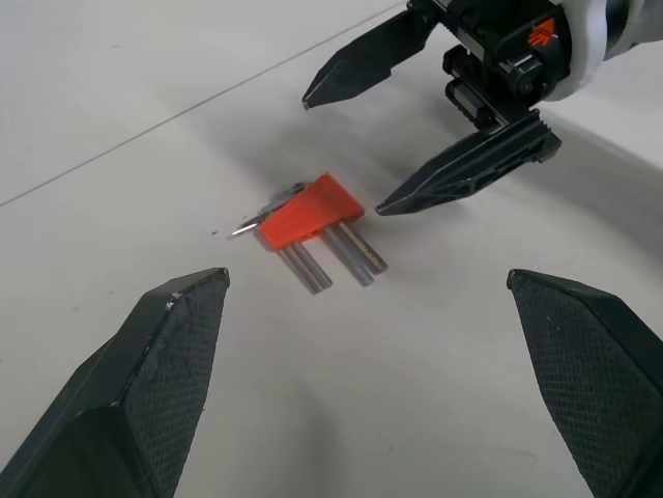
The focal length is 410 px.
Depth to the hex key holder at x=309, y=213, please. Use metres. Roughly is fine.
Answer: It's about 0.21 m away.
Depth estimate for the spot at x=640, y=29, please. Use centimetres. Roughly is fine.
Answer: Looks like 18 cm.
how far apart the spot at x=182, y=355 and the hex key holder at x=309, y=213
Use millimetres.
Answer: ~142 mm
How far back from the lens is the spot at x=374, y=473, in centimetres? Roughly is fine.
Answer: It's 14 cm away.
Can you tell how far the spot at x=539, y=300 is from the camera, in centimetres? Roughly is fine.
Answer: I'd say 9 cm.
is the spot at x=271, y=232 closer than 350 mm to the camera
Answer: yes
